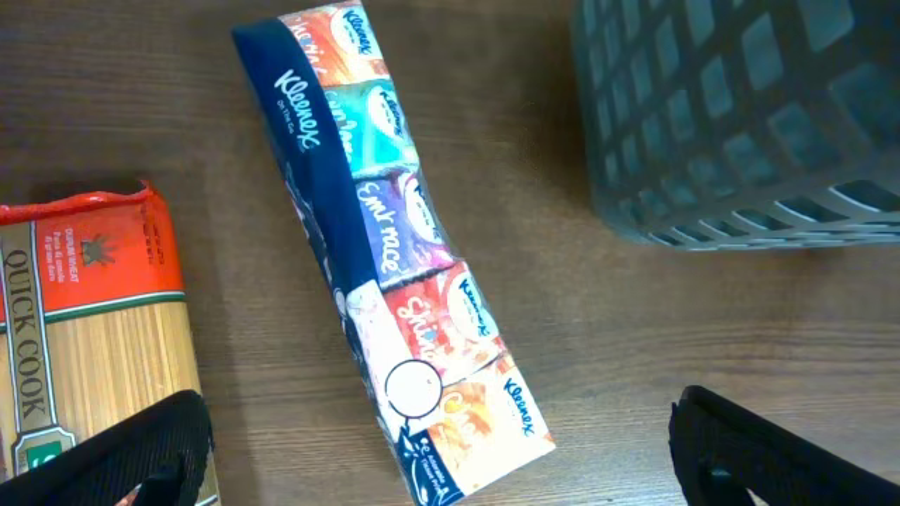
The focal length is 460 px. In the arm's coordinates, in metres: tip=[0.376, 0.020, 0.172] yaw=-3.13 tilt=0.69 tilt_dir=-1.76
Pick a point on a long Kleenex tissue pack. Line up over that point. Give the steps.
Long Kleenex tissue pack: pixel (460, 420)
Where the gripper would land: (405, 381)
Offset right in the image: about 0.027 m
Offset up in the image: about -0.018 m
Image right, in the arm's axes = (cos(yaw), sin(yaw)) = (cos(-3.13), sin(-3.13)) = (-1.000, -0.012)
Image up, in the arm's axes = (-sin(yaw), cos(yaw)) = (0.012, -1.000)
Move = offset right * image right + offset up * image up = 0.027 * (-1.000, -0.012) + (-0.018) * (0.012, -1.000) = (-0.027, 0.018) m
Goal = tip + move = (0.376, 0.020) + (-0.027, 0.018) = (0.349, 0.038) m
Length of the move = sqrt((-0.027)^2 + 0.018^2) = 0.032 m
Lined up before moving (within 0.02 m)? 0.032 >= 0.02, so no
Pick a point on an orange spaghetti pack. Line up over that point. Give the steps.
Orange spaghetti pack: pixel (99, 359)
Where the gripper would land: (405, 381)
Offset right in the image: about -0.146 m
Offset up in the image: about 0.007 m
Image right, in the arm's axes = (cos(yaw), sin(yaw)) = (cos(-3.13), sin(-3.13)) = (-1.000, -0.012)
Image up, in the arm's axes = (-sin(yaw), cos(yaw)) = (0.012, -1.000)
Move = offset right * image right + offset up * image up = -0.146 * (-1.000, -0.012) + 0.007 * (0.012, -1.000) = (0.146, -0.005) m
Goal = tip + move = (0.376, 0.020) + (0.146, -0.005) = (0.522, 0.015) m
Length of the move = sqrt(0.146^2 + (-0.005)^2) = 0.146 m
Lined up before moving (within 0.02 m)? 0.146 >= 0.02, so no
